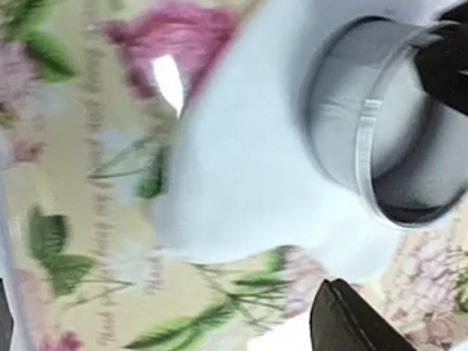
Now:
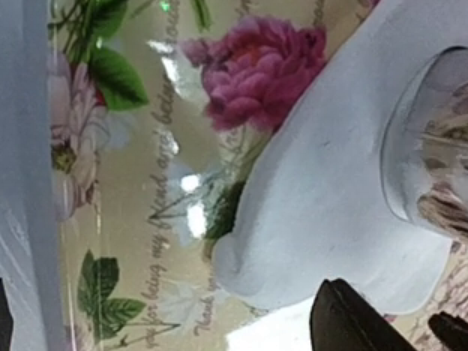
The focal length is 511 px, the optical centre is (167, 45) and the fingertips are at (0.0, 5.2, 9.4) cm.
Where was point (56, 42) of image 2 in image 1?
out of view
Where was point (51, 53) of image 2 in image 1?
out of view
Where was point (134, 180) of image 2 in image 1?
[71, 143]
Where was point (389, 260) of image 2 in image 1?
[332, 223]
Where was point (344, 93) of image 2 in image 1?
[252, 62]
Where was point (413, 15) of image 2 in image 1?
out of view
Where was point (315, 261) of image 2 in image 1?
[249, 219]
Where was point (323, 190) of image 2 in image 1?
[246, 151]
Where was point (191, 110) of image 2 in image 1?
[115, 80]
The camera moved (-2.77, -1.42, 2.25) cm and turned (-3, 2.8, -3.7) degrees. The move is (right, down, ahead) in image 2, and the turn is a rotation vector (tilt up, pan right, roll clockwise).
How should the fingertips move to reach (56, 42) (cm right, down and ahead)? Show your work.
In image 1: out of view, so can't triangulate
Depth by eye ~ 9.4 cm
Right of the camera = (x - centre x) * depth / focal length = (56 - 167) * 9.4 / 511 = -2.0 cm
Down from the camera = (y - centre y) * depth / focal length = (42 - 45) * 9.4 / 511 = -0.1 cm
From the fingertips = (right, down, depth) - fingertips = (-2.0, -0.1, 9.4) - (0.0, 5.2, 9.4) = (-2.0, -5.3, 0.0) cm
Between the fingers? no
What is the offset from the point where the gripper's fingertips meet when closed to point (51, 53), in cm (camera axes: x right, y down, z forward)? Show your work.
In image 1: out of view, so can't triangulate
Depth by eye ~ 9.4 cm
Right of the camera = (x - centre x) * depth / focal length = (51 - 167) * 9.4 / 511 = -2.1 cm
Down from the camera = (y - centre y) * depth / focal length = (53 - 45) * 9.4 / 511 = 0.1 cm
From the fingertips = (right, down, depth) - fingertips = (-2.1, 0.1, 9.4) - (0.0, 5.2, 9.4) = (-2.1, -5.1, 0.0) cm
Between the fingers? no
